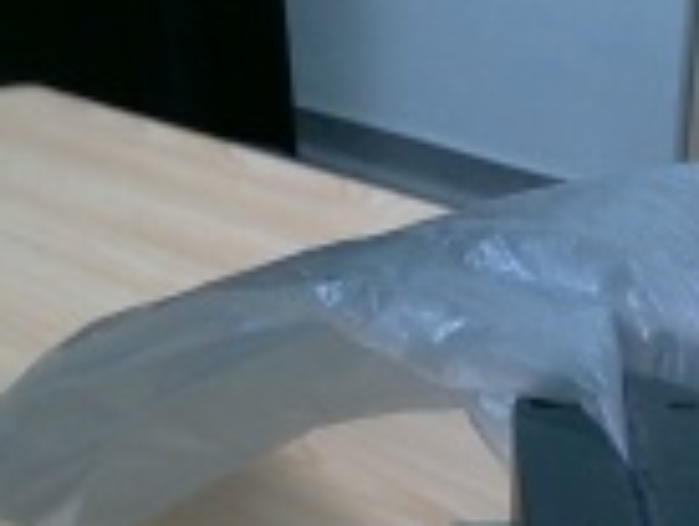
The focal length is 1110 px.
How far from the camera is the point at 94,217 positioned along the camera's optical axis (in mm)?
579

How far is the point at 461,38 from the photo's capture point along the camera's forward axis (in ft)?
5.75

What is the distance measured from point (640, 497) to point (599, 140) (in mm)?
1646

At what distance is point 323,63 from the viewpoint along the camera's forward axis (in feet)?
6.46

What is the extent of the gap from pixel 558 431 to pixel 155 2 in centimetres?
161.8

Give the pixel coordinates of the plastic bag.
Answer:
[451, 329]

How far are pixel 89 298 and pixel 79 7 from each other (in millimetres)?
1277

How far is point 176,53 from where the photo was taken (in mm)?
1684

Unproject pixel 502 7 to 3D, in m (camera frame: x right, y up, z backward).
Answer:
(0.232, 0.374, -1.680)

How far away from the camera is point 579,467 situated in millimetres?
89

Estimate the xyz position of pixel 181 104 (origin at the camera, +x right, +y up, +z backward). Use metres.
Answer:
(-0.238, 0.226, -1.715)

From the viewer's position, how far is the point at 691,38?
4.947 ft

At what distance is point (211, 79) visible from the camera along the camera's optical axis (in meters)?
1.74

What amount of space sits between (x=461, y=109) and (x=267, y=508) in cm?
150.4

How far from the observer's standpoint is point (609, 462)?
0.09 metres
